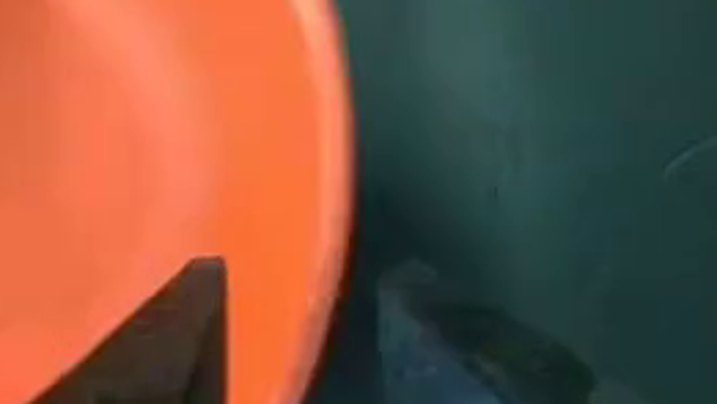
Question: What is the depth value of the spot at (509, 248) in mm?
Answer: about 178 mm

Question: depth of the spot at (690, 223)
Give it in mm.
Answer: about 178 mm

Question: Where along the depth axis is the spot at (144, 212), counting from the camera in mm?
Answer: about 168 mm

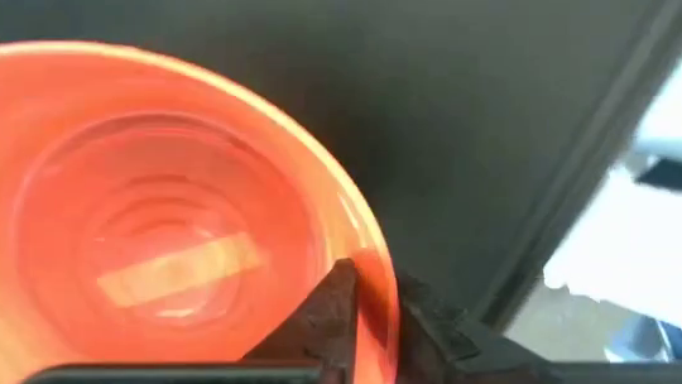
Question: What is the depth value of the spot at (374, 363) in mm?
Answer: about 89 mm

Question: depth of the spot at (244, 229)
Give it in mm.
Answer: about 131 mm

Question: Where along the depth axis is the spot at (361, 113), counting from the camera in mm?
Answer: about 116 mm

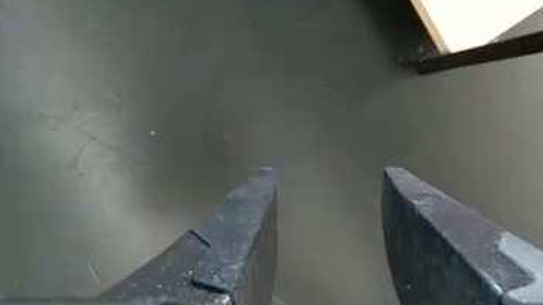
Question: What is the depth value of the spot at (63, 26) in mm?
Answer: about 313 mm

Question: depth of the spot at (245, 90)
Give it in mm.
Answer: about 335 mm

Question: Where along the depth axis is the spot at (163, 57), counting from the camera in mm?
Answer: about 324 mm

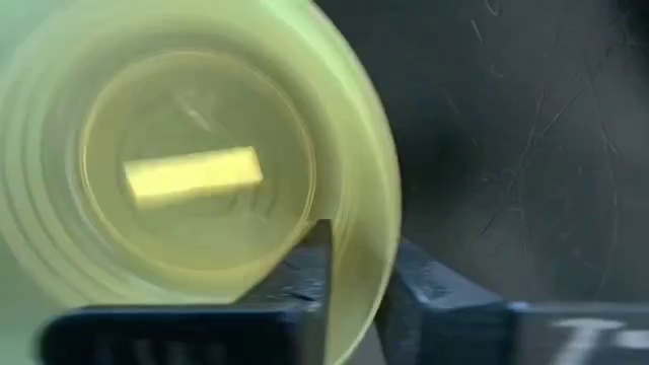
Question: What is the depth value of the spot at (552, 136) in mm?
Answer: about 122 mm

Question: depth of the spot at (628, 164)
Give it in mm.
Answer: about 125 mm

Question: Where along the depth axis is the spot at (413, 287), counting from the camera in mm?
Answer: about 64 mm

